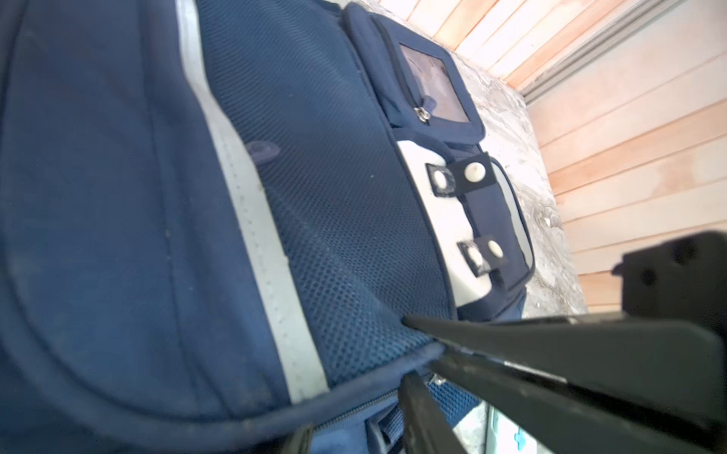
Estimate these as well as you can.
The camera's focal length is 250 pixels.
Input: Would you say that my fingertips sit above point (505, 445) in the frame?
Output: Yes.
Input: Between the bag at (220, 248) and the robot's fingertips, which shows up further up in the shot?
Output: The bag at (220, 248) is further up in the shot.
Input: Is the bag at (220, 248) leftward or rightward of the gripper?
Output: The bag at (220, 248)? left.
